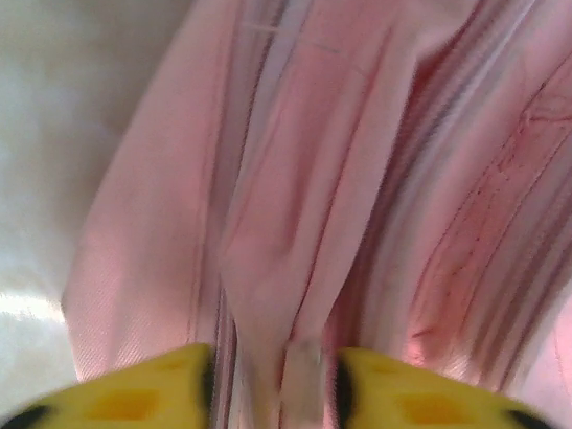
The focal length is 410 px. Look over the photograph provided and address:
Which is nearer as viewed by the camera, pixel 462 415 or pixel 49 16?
pixel 462 415

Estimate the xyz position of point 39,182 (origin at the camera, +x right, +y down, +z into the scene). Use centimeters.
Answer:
(-9.8, -1.3, 16.0)

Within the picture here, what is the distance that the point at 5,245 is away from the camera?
0.162 m

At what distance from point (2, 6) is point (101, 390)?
134mm

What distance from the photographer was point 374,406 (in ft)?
0.218

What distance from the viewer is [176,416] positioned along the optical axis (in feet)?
0.201

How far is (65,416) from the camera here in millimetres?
60

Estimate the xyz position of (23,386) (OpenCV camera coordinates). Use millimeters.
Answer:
(-125, 82, 191)

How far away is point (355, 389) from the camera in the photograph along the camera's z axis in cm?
7.5

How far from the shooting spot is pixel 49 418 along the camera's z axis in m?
0.060

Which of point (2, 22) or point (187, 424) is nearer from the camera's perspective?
point (187, 424)

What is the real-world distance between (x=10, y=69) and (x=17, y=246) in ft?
0.229

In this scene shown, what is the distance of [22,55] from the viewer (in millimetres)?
141

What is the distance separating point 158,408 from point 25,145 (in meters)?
0.132

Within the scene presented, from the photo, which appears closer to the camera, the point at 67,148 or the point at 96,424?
the point at 96,424

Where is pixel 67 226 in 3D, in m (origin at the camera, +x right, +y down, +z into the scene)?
(-0.094, 0.005, 0.174)

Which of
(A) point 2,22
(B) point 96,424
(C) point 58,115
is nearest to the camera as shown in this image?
(B) point 96,424

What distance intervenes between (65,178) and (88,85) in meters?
0.039

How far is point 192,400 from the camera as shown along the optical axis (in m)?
0.067

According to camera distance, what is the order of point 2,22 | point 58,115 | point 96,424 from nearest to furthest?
point 96,424, point 2,22, point 58,115

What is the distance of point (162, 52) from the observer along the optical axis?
169mm

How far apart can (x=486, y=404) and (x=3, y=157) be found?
169 millimetres

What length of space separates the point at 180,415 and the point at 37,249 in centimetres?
14.1
